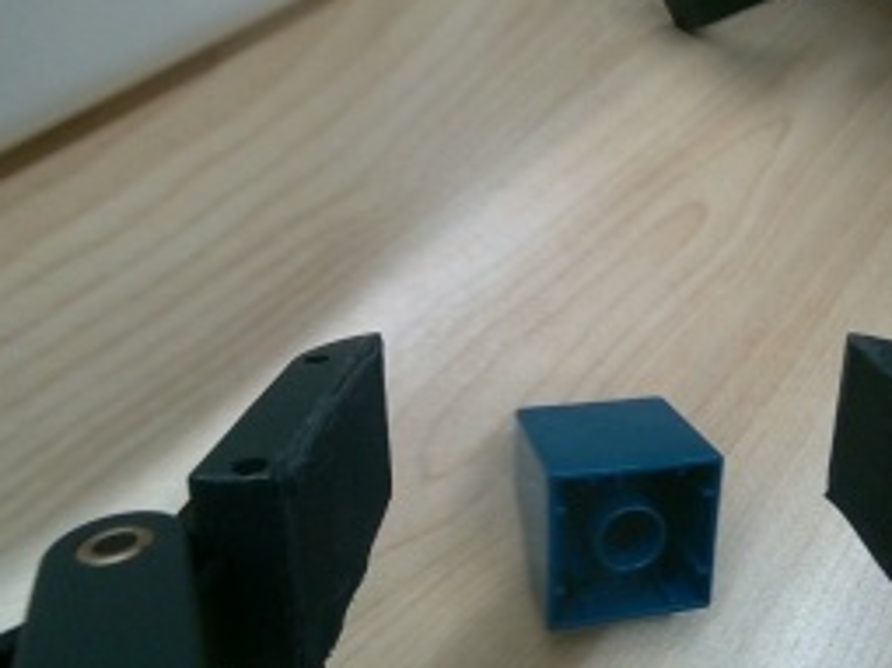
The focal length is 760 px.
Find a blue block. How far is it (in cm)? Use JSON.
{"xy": [617, 463], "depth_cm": 13.0}
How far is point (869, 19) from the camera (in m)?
0.26
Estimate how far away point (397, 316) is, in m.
0.17
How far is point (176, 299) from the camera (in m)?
0.16
